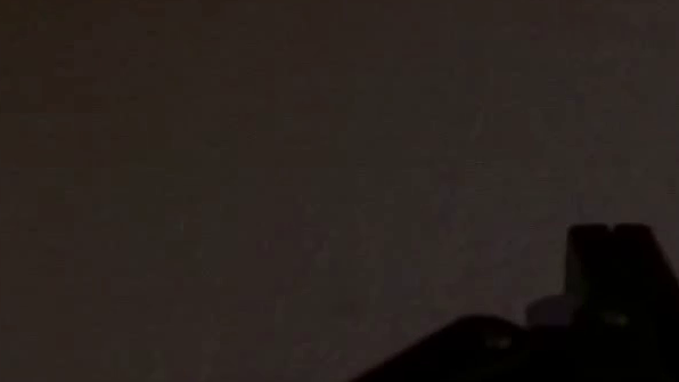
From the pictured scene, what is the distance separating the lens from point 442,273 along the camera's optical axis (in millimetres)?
277

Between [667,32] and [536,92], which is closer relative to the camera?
[536,92]

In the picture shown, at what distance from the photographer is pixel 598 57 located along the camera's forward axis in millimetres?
410

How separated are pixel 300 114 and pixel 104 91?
0.323 feet

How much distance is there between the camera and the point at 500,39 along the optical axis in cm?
43.8

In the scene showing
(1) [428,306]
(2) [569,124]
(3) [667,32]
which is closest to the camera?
(1) [428,306]

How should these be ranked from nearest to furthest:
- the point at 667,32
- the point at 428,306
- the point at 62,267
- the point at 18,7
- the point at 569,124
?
the point at 428,306 → the point at 62,267 → the point at 569,124 → the point at 667,32 → the point at 18,7

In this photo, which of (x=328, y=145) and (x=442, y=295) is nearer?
(x=442, y=295)

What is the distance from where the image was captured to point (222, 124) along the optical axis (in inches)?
14.94

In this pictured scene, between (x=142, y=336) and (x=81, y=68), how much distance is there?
214 mm

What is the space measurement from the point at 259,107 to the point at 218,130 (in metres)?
0.02

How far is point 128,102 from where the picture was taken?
404 mm

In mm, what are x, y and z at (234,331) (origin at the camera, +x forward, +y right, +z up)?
(265, -32, -43)

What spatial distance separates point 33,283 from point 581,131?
21.7cm

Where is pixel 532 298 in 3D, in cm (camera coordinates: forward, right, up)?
(26.1, 6.2, -3.4)

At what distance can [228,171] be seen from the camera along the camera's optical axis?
345 millimetres

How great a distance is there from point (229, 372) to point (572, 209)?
0.14 m

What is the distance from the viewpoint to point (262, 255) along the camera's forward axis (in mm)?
295

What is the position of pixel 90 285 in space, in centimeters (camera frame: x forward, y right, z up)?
(29.0, -8.1, -3.1)

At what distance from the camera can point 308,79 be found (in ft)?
1.35

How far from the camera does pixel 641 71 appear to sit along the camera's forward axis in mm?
393

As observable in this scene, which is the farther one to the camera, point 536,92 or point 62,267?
point 536,92

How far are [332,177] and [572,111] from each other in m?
0.11
